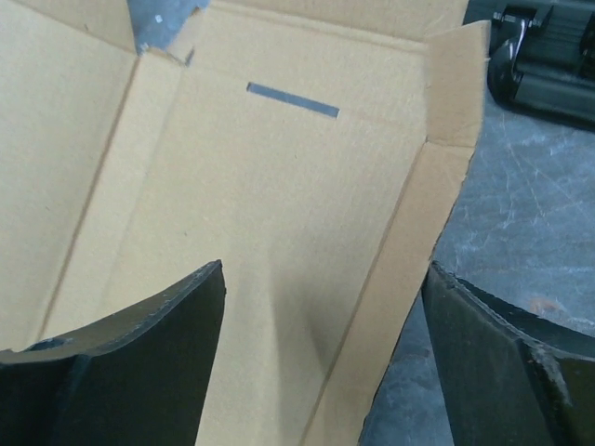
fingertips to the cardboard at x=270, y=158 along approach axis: 5.9 cm
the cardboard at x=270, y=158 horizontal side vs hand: left
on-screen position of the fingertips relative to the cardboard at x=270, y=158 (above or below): below
